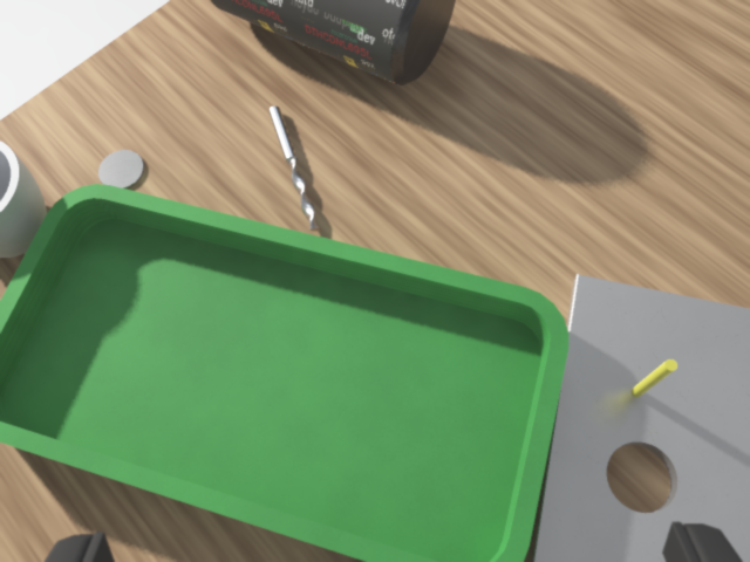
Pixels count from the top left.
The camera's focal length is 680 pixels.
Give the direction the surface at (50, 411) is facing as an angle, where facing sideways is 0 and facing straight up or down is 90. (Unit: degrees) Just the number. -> 90
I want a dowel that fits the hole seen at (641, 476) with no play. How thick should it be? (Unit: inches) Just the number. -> 1
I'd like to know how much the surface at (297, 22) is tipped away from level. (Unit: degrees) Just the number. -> 83
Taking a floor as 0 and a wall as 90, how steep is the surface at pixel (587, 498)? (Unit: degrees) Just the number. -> 0
